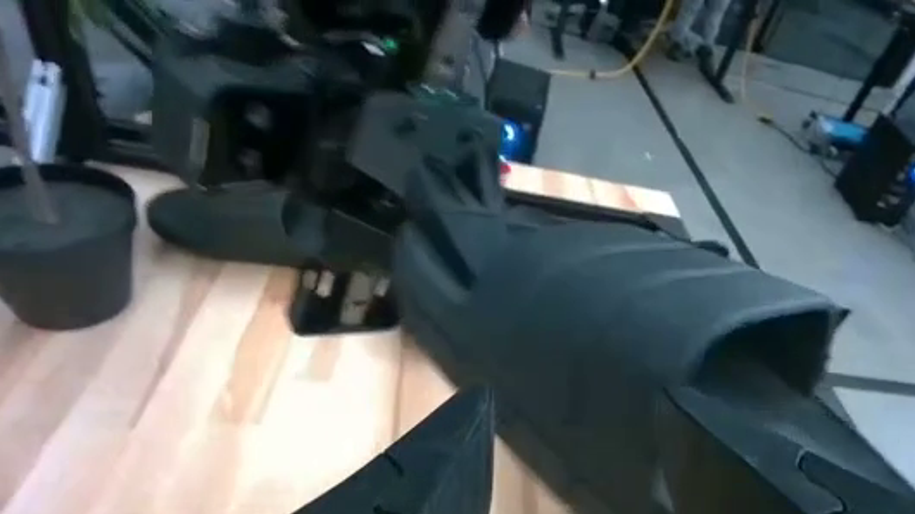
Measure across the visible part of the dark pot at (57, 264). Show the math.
Physical span ≈ 13.8 cm
Edge pixels: (61, 166), (61, 328)
Apparent span = 328 − 166 = 162 px
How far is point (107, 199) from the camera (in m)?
0.466
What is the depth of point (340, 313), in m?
0.262
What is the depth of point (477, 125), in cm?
20.8
